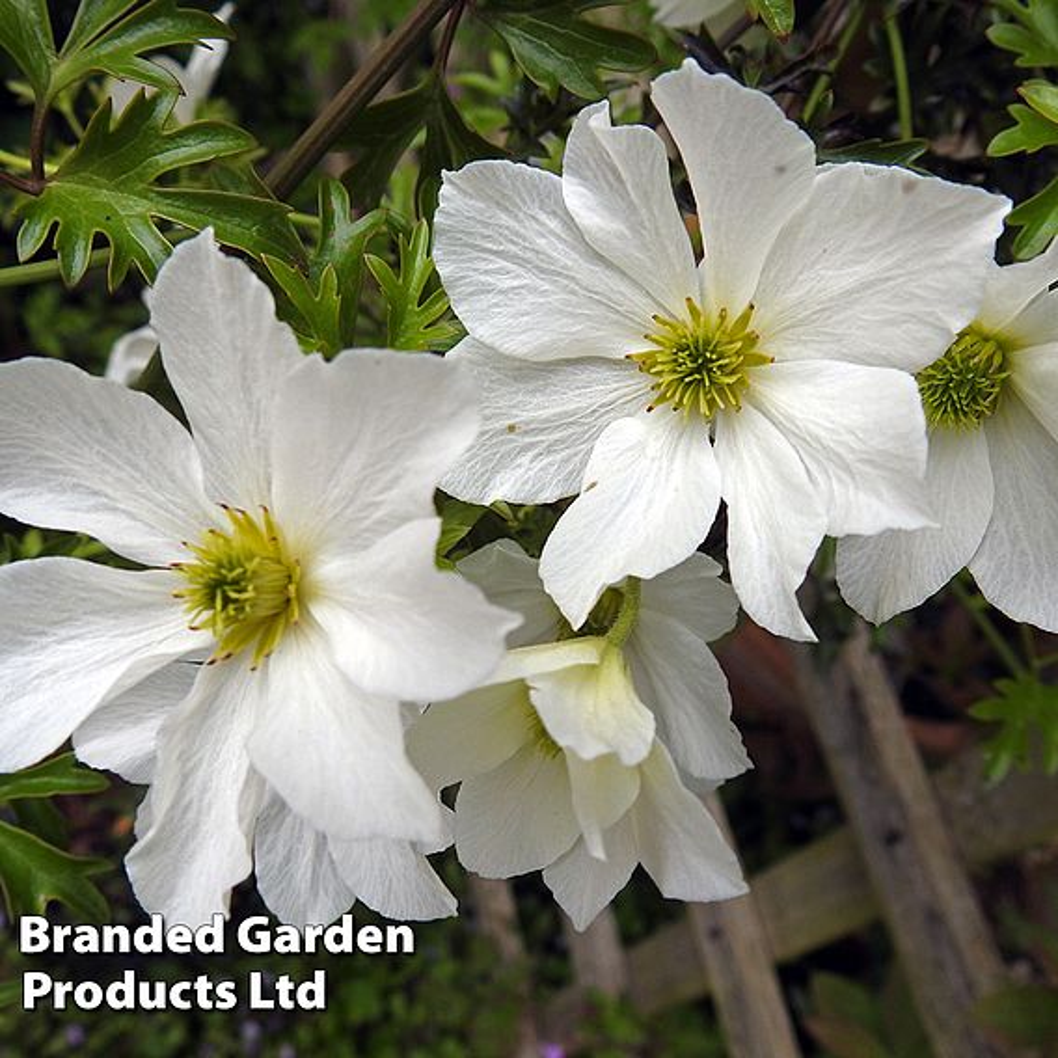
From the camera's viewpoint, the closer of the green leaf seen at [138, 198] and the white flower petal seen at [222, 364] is the white flower petal.
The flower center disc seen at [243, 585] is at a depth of 21.1 centimetres.
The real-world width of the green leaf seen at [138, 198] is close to 3.2 centimetres.
